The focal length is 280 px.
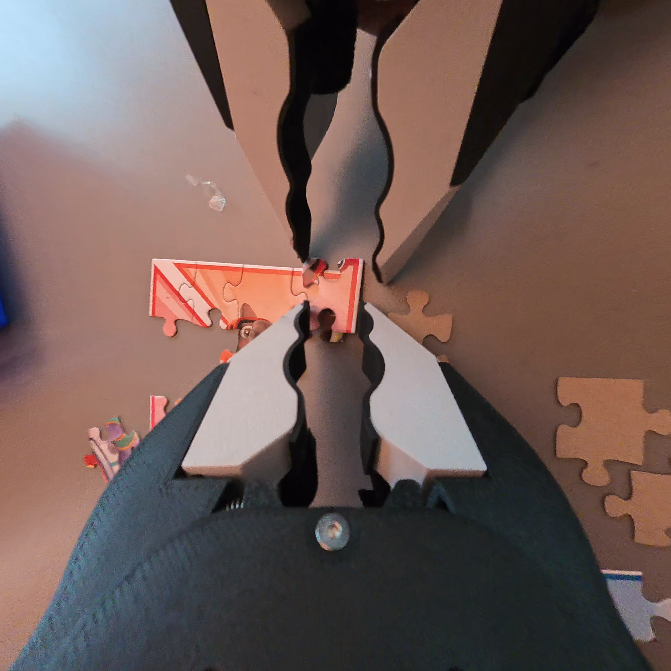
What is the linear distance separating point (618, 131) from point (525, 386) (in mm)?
119

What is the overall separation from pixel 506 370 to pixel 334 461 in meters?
0.104

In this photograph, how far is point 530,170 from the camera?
5.17 inches

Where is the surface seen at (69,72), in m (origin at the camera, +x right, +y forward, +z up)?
(-0.179, 0.190, 0.177)

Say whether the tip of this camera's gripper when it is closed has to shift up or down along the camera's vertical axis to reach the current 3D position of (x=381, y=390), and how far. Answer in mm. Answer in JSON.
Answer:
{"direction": "down", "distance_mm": 32}

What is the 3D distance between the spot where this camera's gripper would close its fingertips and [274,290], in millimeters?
39

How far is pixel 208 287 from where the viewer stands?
0.573 feet

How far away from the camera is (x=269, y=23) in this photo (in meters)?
0.072

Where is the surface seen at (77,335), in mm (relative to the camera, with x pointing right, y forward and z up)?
(-184, 201, 0)

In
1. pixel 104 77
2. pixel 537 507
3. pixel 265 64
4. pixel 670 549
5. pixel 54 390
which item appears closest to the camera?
pixel 537 507

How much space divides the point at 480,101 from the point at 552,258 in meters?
0.095

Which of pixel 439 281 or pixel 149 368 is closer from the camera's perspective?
pixel 439 281

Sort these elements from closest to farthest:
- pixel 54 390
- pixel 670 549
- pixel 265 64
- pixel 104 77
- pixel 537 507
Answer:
pixel 537 507
pixel 265 64
pixel 670 549
pixel 104 77
pixel 54 390

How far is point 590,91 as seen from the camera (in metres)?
0.124

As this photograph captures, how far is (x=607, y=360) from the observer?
128 millimetres

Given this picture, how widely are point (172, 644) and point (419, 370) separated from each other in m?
0.078

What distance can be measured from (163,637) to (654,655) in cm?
22.0

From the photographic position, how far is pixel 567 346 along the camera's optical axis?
13.2 cm

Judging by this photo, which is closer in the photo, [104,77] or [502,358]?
[502,358]

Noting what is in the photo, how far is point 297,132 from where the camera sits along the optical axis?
4.01 inches

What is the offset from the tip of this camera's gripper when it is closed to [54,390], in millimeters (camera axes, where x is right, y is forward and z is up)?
(-209, 57, -56)

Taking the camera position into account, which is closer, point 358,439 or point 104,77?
point 358,439

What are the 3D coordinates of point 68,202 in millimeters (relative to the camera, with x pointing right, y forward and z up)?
(-186, 196, 93)

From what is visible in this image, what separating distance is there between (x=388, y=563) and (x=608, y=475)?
149 mm

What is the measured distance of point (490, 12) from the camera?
5.6 cm

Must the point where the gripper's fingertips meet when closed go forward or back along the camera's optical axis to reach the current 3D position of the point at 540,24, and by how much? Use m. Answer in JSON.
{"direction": "back", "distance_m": 0.097}

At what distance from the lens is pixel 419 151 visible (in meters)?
0.081
